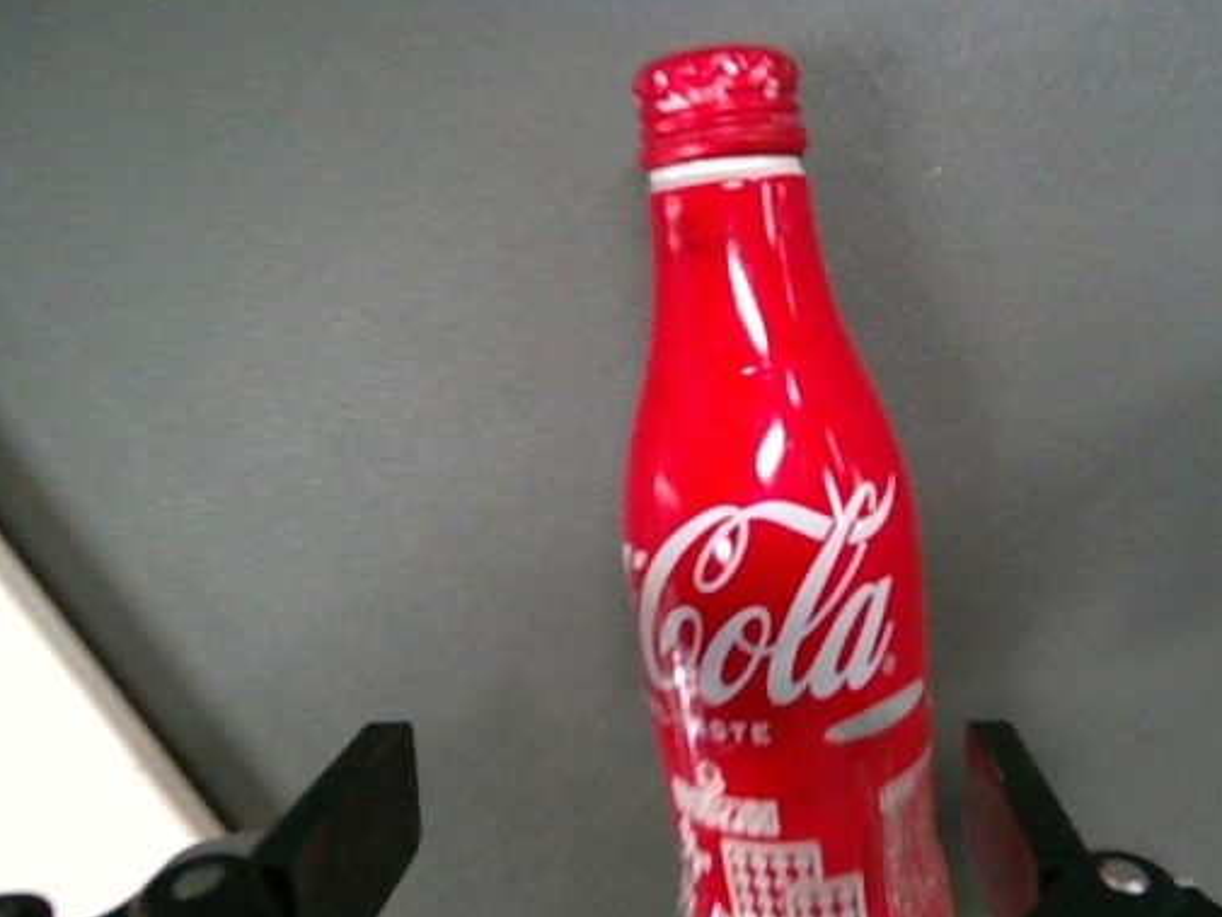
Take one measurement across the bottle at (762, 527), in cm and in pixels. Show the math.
Real size ≈ 4.8 cm
Edge pixels: (625, 543), (914, 511)
Size in pixels = sqrt((914 - 625)^2 + (543 - 511)^2) = 291 px
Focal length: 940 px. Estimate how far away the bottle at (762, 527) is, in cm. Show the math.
Distance from the camera = focal length * real size / size in pixels = 940 * 4.8 / 291 = 15.5 cm
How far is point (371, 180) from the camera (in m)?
0.190
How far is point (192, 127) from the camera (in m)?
0.191
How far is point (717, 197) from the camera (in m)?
0.146
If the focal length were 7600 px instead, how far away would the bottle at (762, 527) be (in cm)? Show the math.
Distance from the camera = focal length * real size / size in pixels = 7600 * 4.8 / 291 = 125.4 cm
